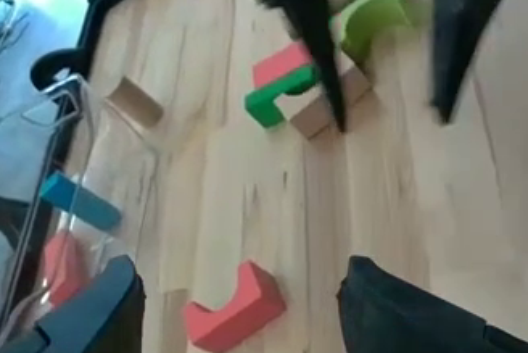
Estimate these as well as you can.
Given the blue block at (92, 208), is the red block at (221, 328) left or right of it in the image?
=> right
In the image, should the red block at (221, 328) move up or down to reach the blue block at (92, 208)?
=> up
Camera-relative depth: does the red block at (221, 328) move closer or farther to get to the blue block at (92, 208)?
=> farther
